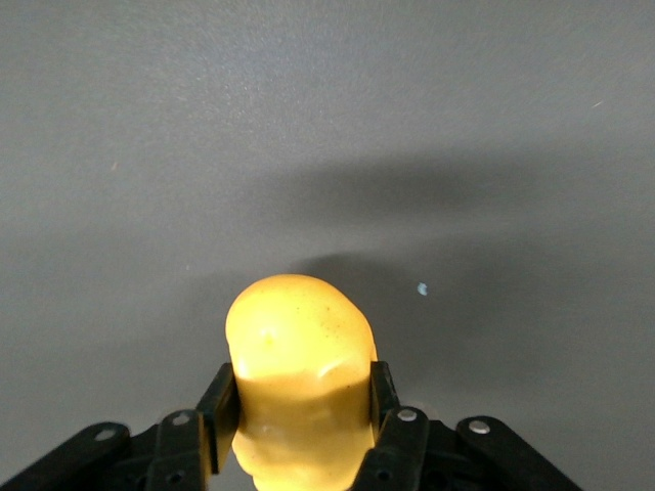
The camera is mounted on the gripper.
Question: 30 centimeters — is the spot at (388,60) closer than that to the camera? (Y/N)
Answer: Y

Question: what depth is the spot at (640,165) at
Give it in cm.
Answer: The camera is separated from the spot at (640,165) by 19.0 centimeters.

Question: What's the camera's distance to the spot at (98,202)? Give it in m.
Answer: From the viewpoint of this photo, the spot at (98,202) is 0.198 meters away.

